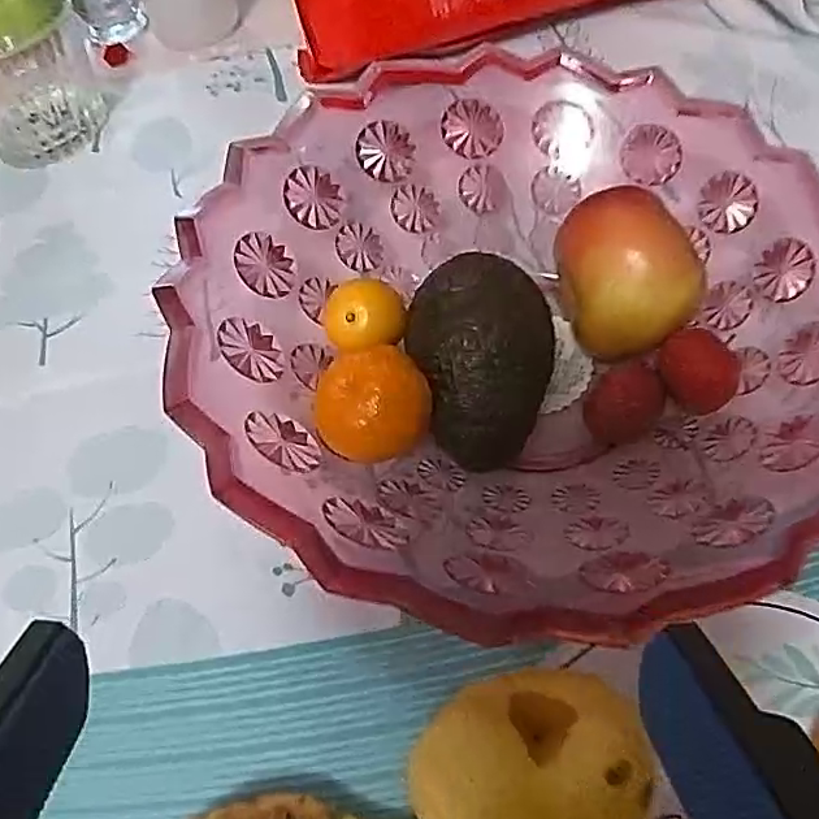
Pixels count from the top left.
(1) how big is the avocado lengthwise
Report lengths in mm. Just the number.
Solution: 76
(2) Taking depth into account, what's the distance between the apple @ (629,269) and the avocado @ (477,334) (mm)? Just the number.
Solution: 64
